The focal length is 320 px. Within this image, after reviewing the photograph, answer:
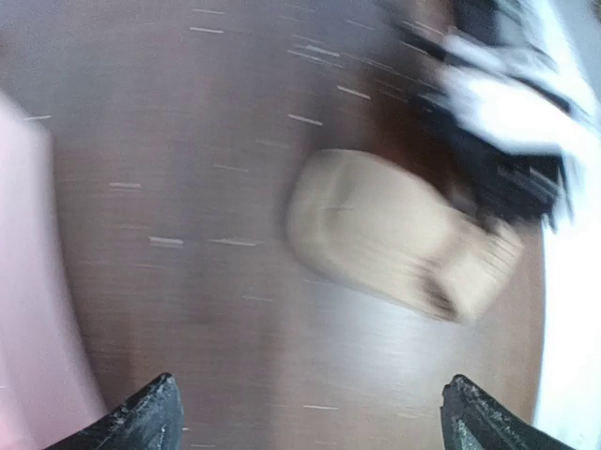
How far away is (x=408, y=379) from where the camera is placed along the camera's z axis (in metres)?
0.189

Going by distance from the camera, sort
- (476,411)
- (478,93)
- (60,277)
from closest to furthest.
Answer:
(476,411) < (478,93) < (60,277)

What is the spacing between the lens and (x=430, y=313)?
0.196 meters

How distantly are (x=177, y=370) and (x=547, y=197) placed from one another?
243mm

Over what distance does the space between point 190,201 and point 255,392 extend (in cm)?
12.4

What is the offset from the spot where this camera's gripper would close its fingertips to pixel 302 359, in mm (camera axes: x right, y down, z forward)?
(-5, 23, 89)

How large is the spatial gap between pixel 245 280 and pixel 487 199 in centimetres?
15.7

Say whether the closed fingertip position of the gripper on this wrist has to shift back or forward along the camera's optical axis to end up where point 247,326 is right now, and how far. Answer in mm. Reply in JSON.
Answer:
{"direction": "forward", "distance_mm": 87}

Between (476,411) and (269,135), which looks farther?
(269,135)

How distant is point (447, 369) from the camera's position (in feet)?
0.634

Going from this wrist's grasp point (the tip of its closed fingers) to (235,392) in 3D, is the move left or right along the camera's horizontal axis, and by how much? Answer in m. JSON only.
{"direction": "left", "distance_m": 0.046}

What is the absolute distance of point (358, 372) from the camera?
186mm

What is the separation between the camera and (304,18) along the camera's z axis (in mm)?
208

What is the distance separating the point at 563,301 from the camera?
21.2cm

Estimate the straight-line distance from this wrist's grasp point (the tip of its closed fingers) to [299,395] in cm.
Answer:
9.9

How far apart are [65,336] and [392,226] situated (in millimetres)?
231

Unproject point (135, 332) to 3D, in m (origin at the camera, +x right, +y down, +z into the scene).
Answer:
(-0.107, 0.061, 0.170)

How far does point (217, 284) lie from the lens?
0.590 feet

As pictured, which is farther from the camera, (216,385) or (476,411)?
(216,385)

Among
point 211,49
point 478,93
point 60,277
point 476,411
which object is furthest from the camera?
point 211,49

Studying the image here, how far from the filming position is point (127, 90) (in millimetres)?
185

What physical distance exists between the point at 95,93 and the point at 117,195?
87 mm

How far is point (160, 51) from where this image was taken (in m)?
0.191

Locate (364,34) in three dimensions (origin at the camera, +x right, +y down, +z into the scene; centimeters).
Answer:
(4.4, -15.9, 21.3)

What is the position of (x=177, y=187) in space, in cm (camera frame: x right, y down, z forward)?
(-8.1, -2.9, 18.3)

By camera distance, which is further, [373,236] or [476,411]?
[373,236]

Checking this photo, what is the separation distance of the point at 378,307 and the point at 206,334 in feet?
0.352
